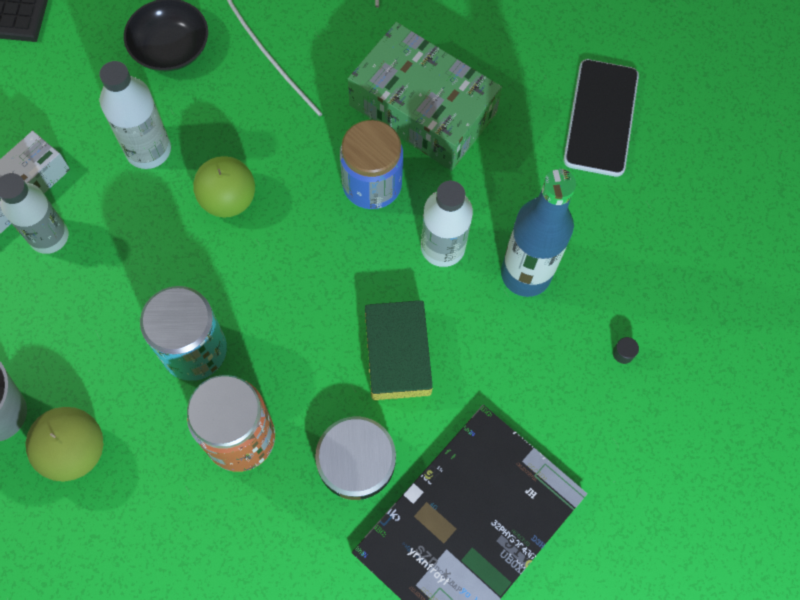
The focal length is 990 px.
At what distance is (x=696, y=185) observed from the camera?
119.8 cm

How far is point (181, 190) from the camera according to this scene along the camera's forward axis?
118.3 centimetres

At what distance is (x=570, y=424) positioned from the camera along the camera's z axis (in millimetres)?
1094

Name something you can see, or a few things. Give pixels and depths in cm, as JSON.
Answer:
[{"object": "sponge", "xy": [398, 350], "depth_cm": 108.5}, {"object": "book", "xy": [470, 517], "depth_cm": 104.3}]

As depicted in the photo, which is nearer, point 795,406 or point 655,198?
point 795,406

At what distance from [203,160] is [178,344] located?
0.951 feet

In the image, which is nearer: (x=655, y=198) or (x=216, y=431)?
(x=216, y=431)

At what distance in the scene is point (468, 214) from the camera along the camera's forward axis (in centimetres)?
106.4

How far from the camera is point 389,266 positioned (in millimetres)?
1154

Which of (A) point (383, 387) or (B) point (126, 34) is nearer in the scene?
(A) point (383, 387)

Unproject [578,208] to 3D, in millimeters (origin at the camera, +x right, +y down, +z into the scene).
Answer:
(214, -110, 1185)

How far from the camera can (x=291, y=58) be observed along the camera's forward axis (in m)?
1.249

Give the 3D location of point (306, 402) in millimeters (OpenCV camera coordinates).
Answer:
(-104, 114, 1097)

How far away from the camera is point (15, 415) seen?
1.043 m

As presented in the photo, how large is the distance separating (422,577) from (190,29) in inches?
28.76

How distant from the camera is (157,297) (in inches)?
40.11

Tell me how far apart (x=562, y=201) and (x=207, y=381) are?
0.387 metres

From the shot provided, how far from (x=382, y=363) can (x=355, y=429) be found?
7.9 cm
